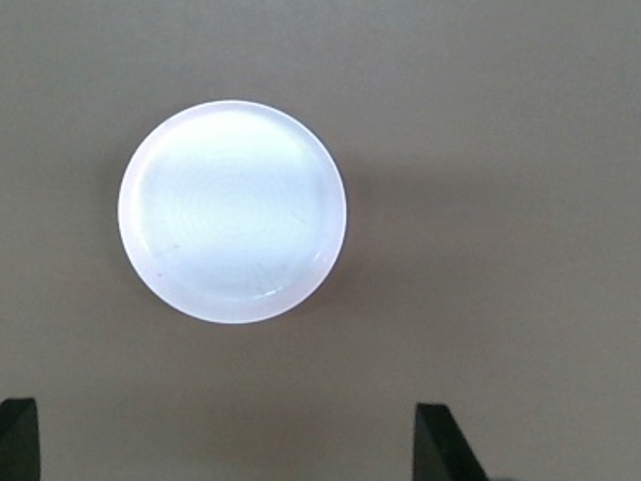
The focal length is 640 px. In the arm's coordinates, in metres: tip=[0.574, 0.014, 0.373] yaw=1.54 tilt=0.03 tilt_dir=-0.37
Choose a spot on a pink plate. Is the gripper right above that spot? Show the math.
Pink plate: pixel (232, 209)
Going straight down, the gripper lands at: (261, 191)
Gap right in the image ~ -0.025 m
Gap up in the image ~ -0.015 m
Image right, in the arm's axes = (cos(yaw), sin(yaw)) = (cos(1.54), sin(1.54)) = (0.031, 1.000)
Image up, in the arm's axes = (-sin(yaw), cos(yaw)) = (-1.000, 0.031)
Move = gap right * image right + gap up * image up = -0.025 * (0.031, 1.000) + (-0.015) * (-1.000, 0.031) = (0.014, -0.025) m
New position = tip + move = (0.574, 0.014) + (0.014, -0.025) = (0.588, -0.011) m
Distance to move = sqrt(0.014**2 + (-0.025)**2) = 0.029 m
Lined up (within 0.02 m)? 0.029 >= 0.02, so no
